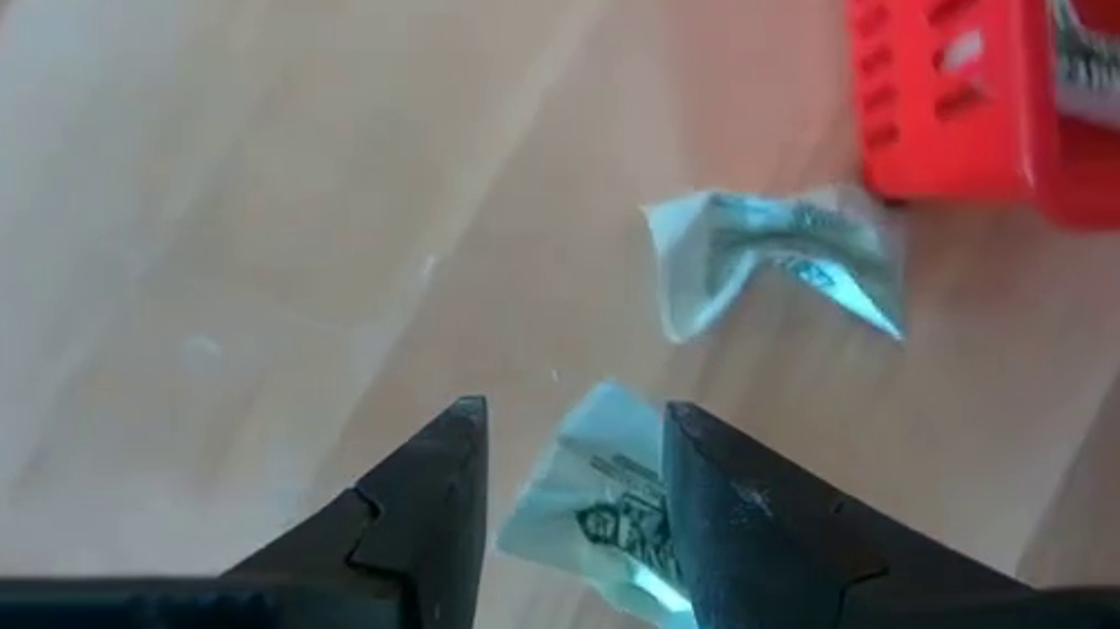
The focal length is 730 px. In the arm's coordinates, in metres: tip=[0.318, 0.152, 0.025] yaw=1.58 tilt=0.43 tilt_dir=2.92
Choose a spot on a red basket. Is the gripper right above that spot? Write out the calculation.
Red basket: at (969, 139)
Where the gripper would land: (567, 430)
Offset right in the picture ≈ 0.051 m
Offset up in the picture ≈ 0.043 m
Picture right, in the arm's axes = (cos(yaw), sin(yaw)) = (cos(1.58), sin(1.58)) = (-0.009, 1.000)
Picture up, in the arm's axes = (-sin(yaw), cos(yaw)) = (-1.000, -0.009)
Move = offset right × picture right + offset up × picture up = 0.051 × (-0.009, 1.000) + 0.043 × (-1.000, -0.009) = (-0.043, 0.051) m
Goal = tip + move = (0.318, 0.152) + (-0.043, 0.051) = (0.275, 0.203) m
Distance to move = √((-0.043)² + 0.051²) = 0.067 m
Lined up (within 0.02 m)? 0.067 ≥ 0.02, so no
